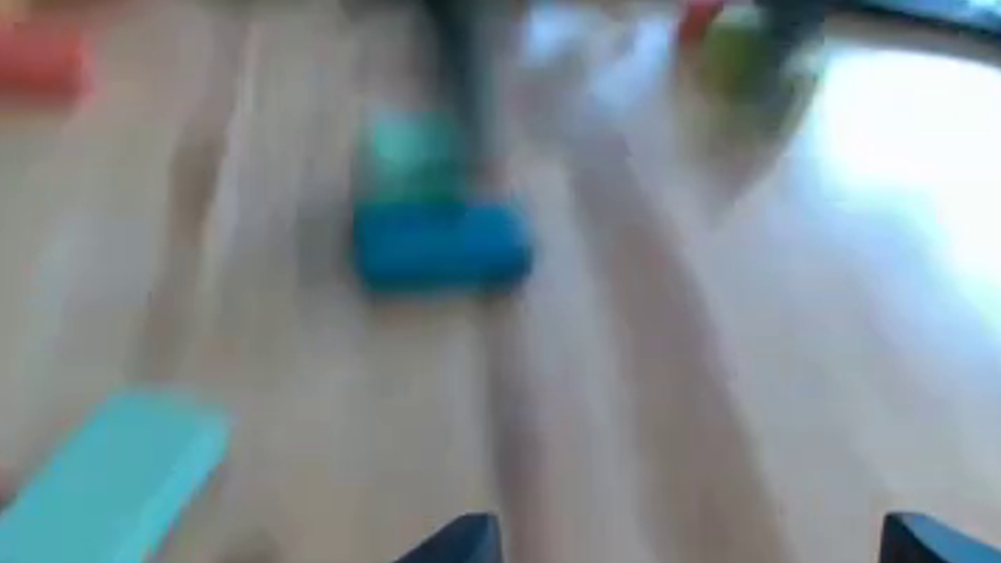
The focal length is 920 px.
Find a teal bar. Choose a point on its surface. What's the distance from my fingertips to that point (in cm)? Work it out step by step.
Where the fingertips would meet: pixel (708, 551), depth ≈ 10.9 cm
Teal bar: pixel (96, 511), depth ≈ 20.8 cm
Ahead = object depth − fingertip depth = 20.8 − 10.9 = 9.9 cm
Right of the fingertips ≈ -13.0 cm
Down from the fingertips ≈ 0.8 cm
Straight-line distance = √(ahead² + right² + down²) = √(9.9² + (-13.0)² + 0.8²) = 16.4 cm
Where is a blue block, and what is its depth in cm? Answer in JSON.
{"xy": [438, 245], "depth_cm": 30.7}
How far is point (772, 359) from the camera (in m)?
0.34
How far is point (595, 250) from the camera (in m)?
0.35
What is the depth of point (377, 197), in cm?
31.2
